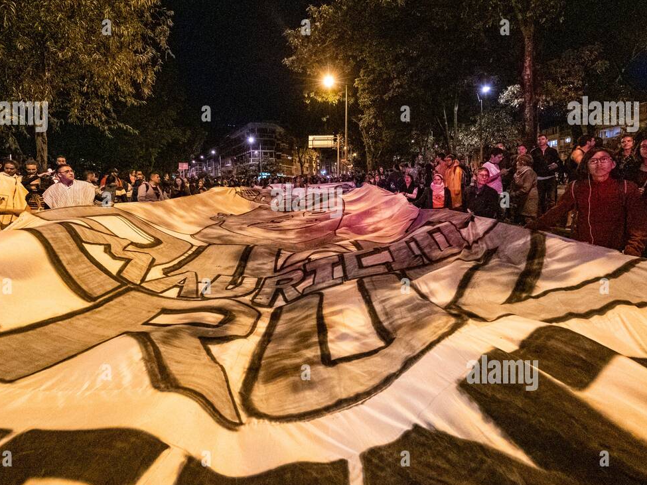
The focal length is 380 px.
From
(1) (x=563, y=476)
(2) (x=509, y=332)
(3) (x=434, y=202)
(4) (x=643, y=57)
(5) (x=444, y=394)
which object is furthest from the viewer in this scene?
(4) (x=643, y=57)

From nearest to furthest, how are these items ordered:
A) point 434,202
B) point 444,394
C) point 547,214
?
1. point 444,394
2. point 547,214
3. point 434,202

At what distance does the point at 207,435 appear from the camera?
1.90m

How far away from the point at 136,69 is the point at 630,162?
1370 centimetres

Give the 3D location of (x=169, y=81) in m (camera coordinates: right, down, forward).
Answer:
(-13.03, -13.57, 30.72)

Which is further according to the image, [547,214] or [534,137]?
[534,137]

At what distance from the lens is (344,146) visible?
2970 centimetres

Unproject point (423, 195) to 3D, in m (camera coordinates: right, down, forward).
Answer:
(2.47, -1.19, 9.45)

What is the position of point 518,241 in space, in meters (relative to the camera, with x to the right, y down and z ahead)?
(2.17, -0.01, 4.31)

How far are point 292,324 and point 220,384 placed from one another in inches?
38.6

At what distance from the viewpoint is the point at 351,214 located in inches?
331

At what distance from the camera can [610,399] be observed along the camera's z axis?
201 cm

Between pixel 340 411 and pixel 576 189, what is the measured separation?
432 centimetres

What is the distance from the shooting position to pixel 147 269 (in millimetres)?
4340

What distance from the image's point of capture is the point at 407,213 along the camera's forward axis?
7319 mm

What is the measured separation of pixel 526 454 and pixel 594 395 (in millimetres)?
562

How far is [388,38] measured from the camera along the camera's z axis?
13460mm

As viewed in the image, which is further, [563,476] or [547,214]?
[547,214]

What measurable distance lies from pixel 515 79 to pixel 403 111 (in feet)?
17.5

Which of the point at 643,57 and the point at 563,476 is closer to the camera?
the point at 563,476

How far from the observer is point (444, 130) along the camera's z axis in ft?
91.4

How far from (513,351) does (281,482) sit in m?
1.47

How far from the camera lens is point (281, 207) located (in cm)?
1034
